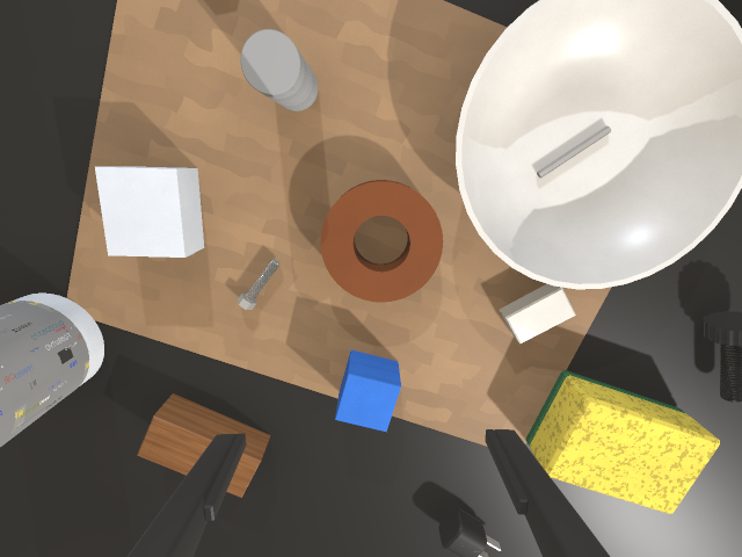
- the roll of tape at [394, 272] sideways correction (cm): 1.7 to the right
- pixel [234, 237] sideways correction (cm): 7.8 to the left
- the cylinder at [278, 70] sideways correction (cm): 3.5 to the left
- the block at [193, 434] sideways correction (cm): 10.8 to the left
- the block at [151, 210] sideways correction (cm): 11.3 to the left
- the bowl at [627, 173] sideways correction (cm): 15.0 to the right
